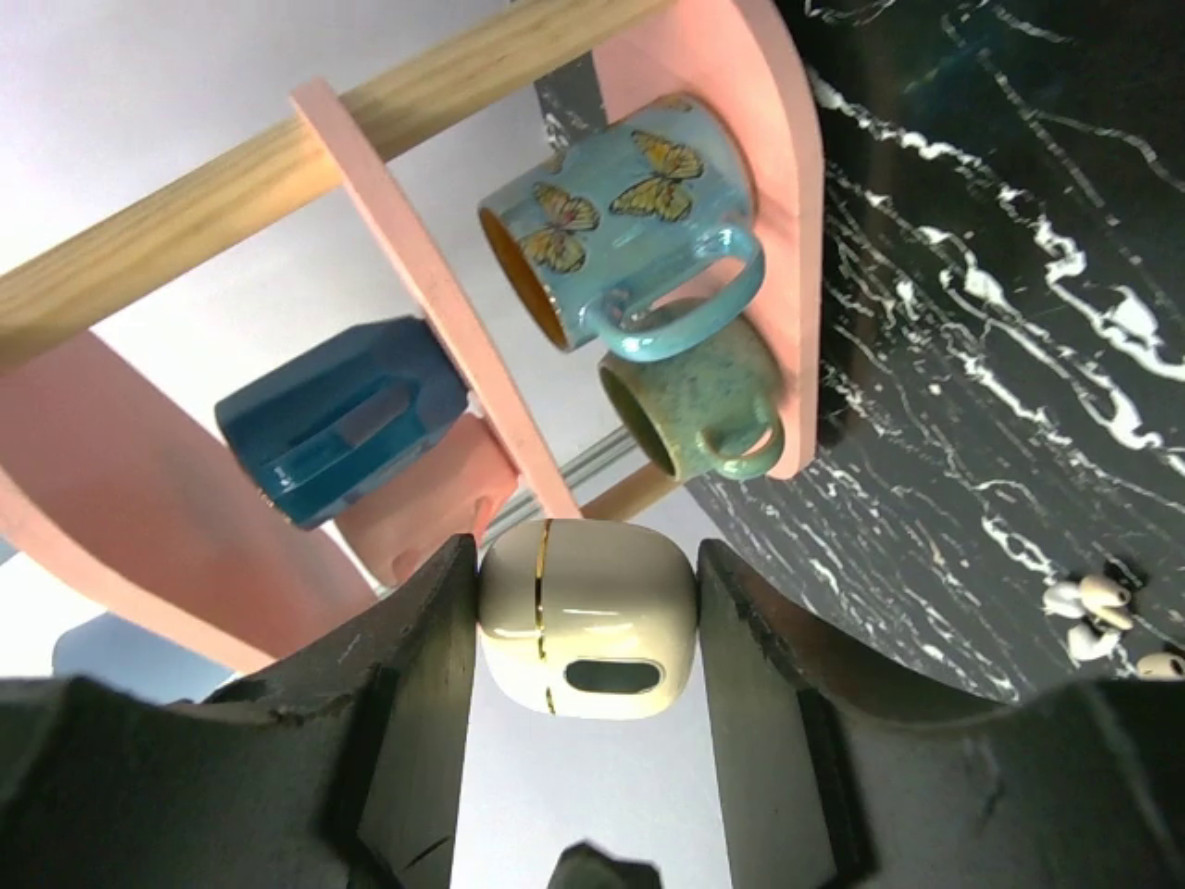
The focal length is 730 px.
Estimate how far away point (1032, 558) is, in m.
0.375
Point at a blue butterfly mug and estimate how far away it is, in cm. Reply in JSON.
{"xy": [636, 208], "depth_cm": 32.5}
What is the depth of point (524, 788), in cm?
91.7
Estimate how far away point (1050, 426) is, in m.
0.307
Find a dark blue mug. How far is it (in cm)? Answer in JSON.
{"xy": [343, 415], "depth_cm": 33.1}
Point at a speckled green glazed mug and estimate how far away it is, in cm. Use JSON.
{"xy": [697, 408], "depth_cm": 41.9}
